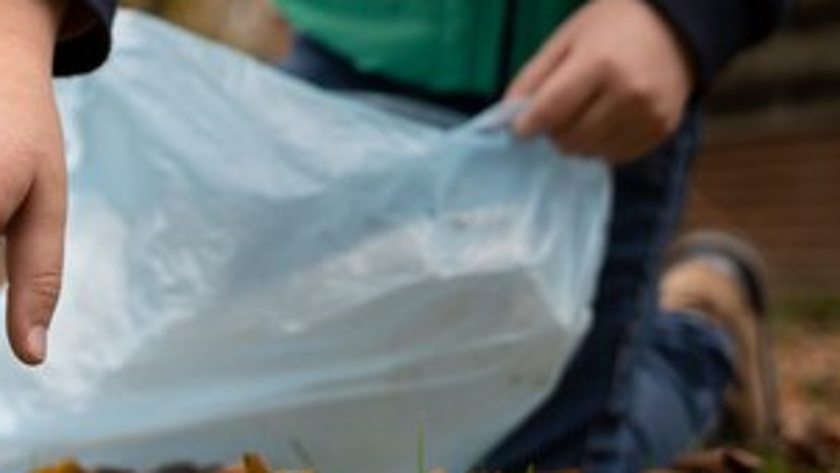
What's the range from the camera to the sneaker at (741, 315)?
154.2 centimetres
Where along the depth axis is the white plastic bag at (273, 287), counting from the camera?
118.9 centimetres
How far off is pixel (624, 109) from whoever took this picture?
114.7 centimetres
